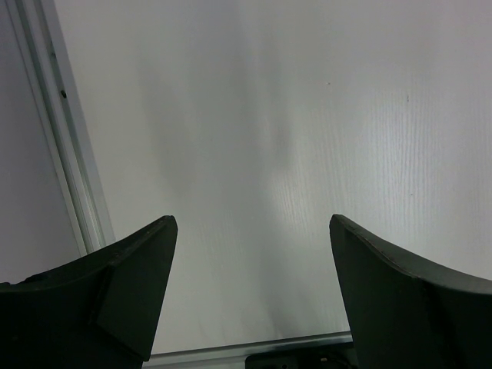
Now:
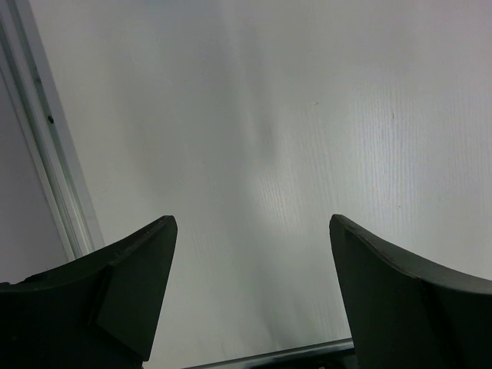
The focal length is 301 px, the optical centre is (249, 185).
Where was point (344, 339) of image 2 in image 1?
[348, 331]
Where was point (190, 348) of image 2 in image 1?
[190, 331]
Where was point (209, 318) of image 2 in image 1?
[210, 301]
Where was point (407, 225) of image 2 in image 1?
[418, 214]
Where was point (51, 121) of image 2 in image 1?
[64, 96]
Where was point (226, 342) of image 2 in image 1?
[227, 327]
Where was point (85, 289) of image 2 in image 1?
on the gripper
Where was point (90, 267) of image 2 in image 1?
on the gripper
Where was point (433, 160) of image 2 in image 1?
[448, 147]
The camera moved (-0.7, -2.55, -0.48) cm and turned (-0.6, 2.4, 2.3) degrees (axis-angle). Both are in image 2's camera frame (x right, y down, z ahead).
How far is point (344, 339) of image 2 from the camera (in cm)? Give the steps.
In image 1: (348, 331)
Lens distortion: small
Corrected for the turn = (348, 331) rotated by (0.6, -2.4, -2.3) degrees = (339, 321)
Disparity in y = 321 - 339 = -18 px
Pixels from centre = 321 - 185 = 136 px
Depth = (focal length * move down - pixels from centre * move ahead) / disparity = (301 * (-2.55) - 136 * (-0.48)) / (-18) = (-767.55 - (-65.28)) / (-18) = -702.27 / (-18) = 39.0 cm
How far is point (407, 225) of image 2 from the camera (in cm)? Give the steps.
In image 1: (418, 214)
Lens distortion: small
Corrected for the turn = (418, 214) rotated by (0.6, -2.4, -2.3) degrees = (403, 204)
Disparity in y = 204 - 225 = -21 px
Pixels from centre = 204 - 185 = 19 px
Depth = (focal length * move down - pixels from centre * move ahead) / disparity = (301 * (-2.55) - 19 * (-0.48)) / (-21) = (-767.55 - (-9.12)) / (-21) = -758.43 / (-21) = 36.1 cm
